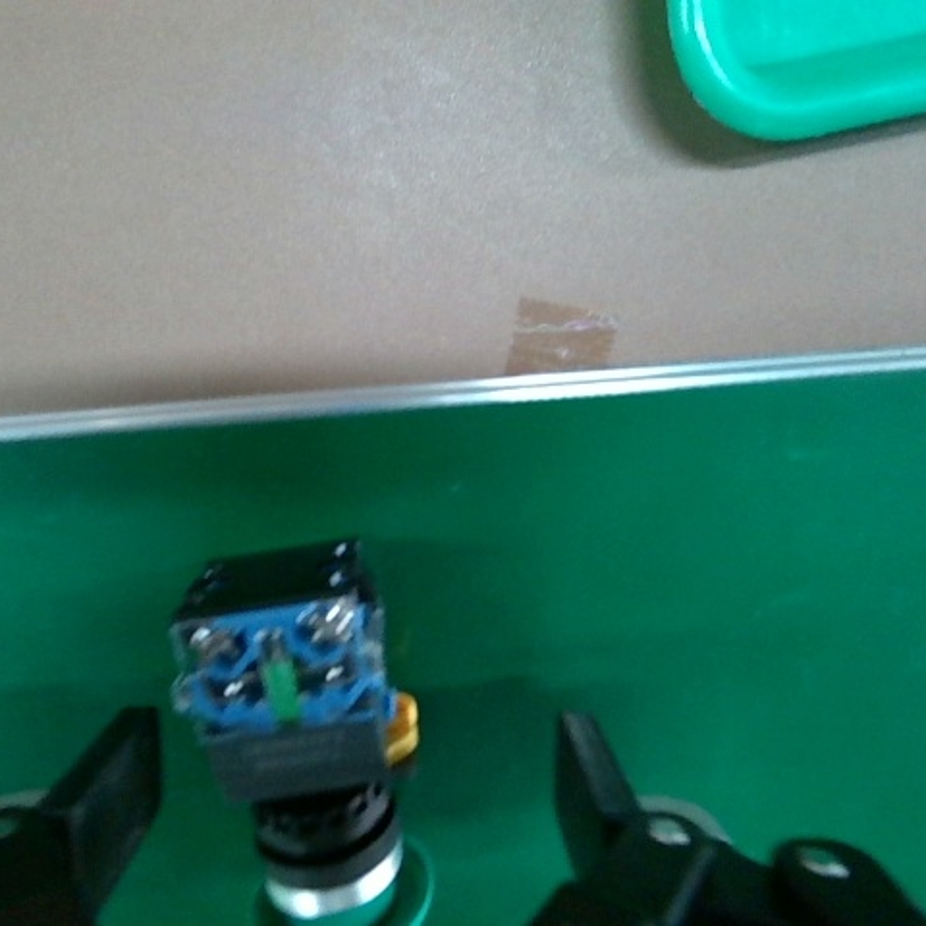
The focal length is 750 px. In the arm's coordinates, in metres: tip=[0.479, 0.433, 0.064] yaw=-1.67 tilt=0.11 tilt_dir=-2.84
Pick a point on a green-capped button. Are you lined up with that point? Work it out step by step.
Green-capped button: pixel (284, 701)
Spot straight below the gripper: (364, 737)
Gap right in the image: about -0.013 m
Gap up in the image: about 0.026 m
Image right, in the arm's axes = (cos(yaw), sin(yaw)) = (cos(-1.67), sin(-1.67)) = (-0.099, -0.995)
Image up, in the arm's axes = (-sin(yaw), cos(yaw)) = (0.995, -0.099)
Move = gap right * image right + gap up * image up = -0.013 * (-0.099, -0.995) + 0.026 * (0.995, -0.099) = (0.027, 0.010) m
Target = tip + move = (0.479, 0.433) + (0.027, 0.010) = (0.506, 0.443) m
Length of the move = sqrt(0.027^2 + 0.010^2) = 0.029 m
Lined up (within 0.02 m)? 0.029 >= 0.02, so no
